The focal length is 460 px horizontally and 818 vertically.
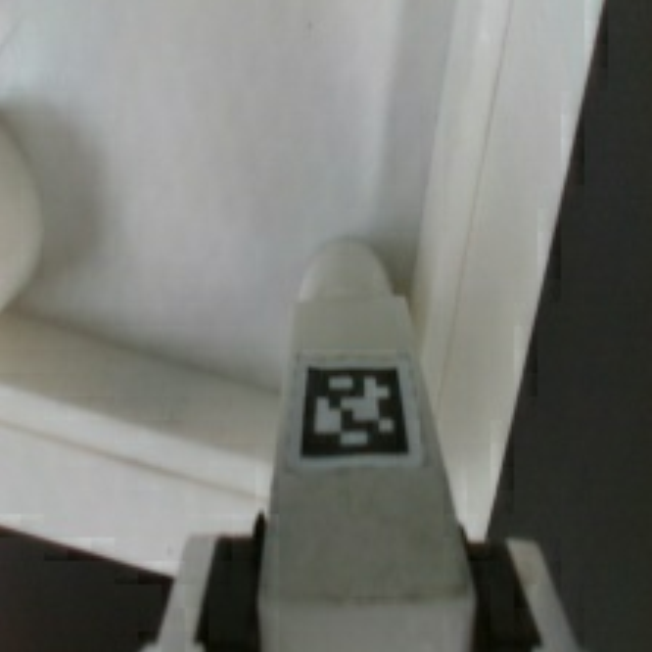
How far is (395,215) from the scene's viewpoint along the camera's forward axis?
14.5 cm

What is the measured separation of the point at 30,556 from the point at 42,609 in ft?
0.047

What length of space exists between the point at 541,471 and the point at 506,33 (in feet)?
0.315

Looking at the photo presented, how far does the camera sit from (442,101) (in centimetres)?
13.6

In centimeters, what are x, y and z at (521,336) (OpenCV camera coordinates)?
(5.3, 0.2, 12.5)

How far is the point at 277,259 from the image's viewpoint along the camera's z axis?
14.8 centimetres

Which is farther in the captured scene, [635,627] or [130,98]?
[635,627]

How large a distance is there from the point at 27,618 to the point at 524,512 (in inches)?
7.54

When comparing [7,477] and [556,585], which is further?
[556,585]

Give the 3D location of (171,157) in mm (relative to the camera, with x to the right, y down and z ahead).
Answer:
(-47, -29, 141)

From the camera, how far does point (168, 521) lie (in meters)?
0.137

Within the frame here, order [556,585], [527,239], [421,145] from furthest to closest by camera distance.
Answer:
[556,585], [421,145], [527,239]

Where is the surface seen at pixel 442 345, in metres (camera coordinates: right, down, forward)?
(0.032, 0.003, 0.127)

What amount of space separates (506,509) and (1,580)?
191 mm

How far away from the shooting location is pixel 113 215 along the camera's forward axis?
0.475ft

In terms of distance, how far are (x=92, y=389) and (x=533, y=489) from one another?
14.8 cm

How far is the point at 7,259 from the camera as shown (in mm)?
136

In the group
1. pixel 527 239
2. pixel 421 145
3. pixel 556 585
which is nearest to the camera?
pixel 527 239

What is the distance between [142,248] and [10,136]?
0.041 metres

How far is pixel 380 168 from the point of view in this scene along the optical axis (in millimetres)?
142

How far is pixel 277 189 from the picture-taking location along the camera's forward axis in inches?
5.63

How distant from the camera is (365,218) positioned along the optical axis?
14.5 cm

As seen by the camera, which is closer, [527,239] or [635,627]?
[527,239]
